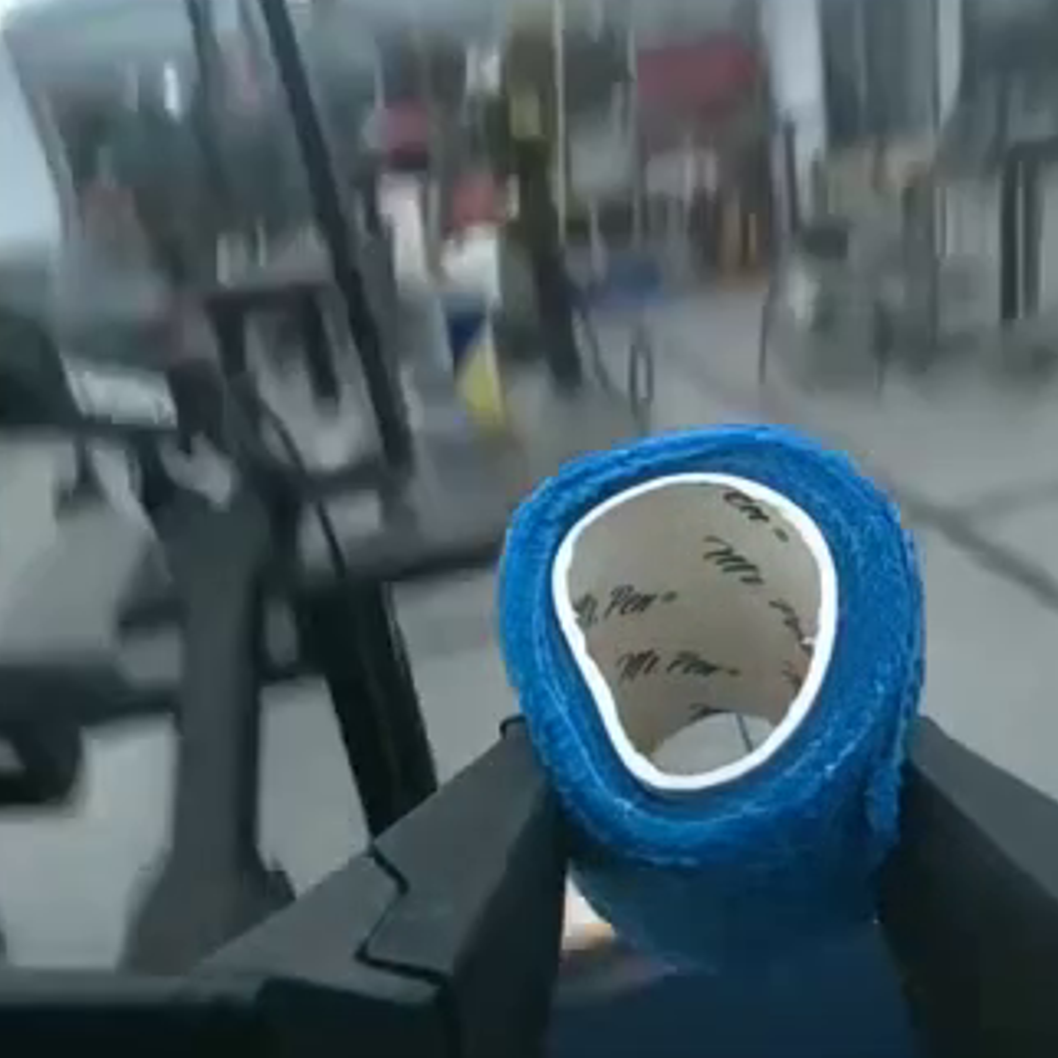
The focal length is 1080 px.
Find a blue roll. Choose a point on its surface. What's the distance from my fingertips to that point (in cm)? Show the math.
Where the fingertips would meet: pixel (715, 759), depth ≈ 10.9 cm
Blue roll: pixel (711, 556), depth ≈ 10.9 cm
Forward = object depth − fingertip depth = 10.9 − 10.9 = 0.0 cm
Right of the fingertips ≈ 0.0 cm
Down from the fingertips ≈ -2.1 cm
Straight-line distance = √(forward² + right² + down²) = √(0.0² + 0.0² + (-2.1)²) = 2.1 cm
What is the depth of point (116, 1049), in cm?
3.6
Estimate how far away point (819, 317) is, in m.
3.522
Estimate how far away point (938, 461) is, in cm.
306.9
